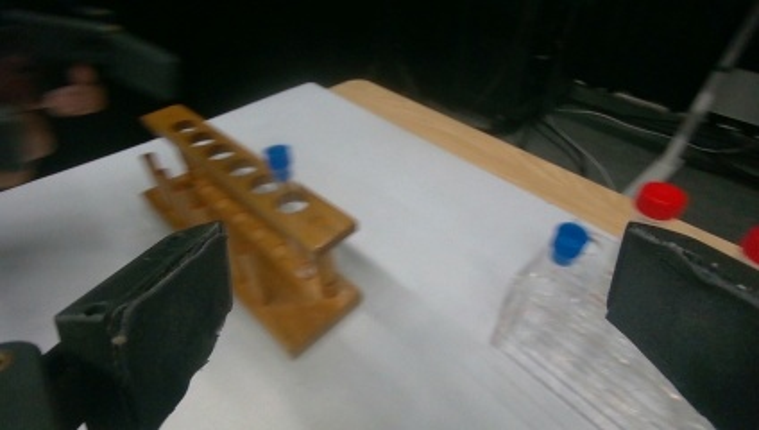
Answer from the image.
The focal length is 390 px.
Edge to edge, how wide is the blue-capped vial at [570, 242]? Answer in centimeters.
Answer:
2.1 cm
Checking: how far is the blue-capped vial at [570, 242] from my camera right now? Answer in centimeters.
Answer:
19.1 cm
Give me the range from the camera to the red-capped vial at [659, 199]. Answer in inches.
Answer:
7.7 in
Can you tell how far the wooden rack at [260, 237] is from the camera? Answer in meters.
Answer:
0.334 m
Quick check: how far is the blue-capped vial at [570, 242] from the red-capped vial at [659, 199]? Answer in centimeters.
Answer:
5.3 cm
